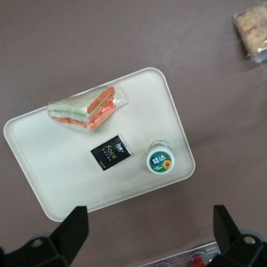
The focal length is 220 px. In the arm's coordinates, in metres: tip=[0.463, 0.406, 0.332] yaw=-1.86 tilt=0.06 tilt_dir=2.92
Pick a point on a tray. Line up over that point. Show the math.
Tray: at (69, 183)
Going straight down, the gripper lands at: (161, 129)
Gap right in the image ~ -0.223 m
Gap up in the image ~ -0.127 m
Image right, in the arm's axes = (cos(yaw), sin(yaw)) = (cos(-1.86), sin(-1.86)) = (-0.285, -0.958)
Image up, in the arm's axes = (-sin(yaw), cos(yaw)) = (0.958, -0.285)
Move = gap right * image right + gap up * image up = -0.223 * (-0.285, -0.958) + (-0.127) * (0.958, -0.285) = (-0.058, 0.250) m
Target = tip + move = (0.463, 0.406) + (-0.058, 0.250) = (0.405, 0.656) m
Distance to move = sqrt((-0.058)**2 + 0.250**2) = 0.257 m
Lined up before moving (within 0.02 m)? 0.257 >= 0.02, so no
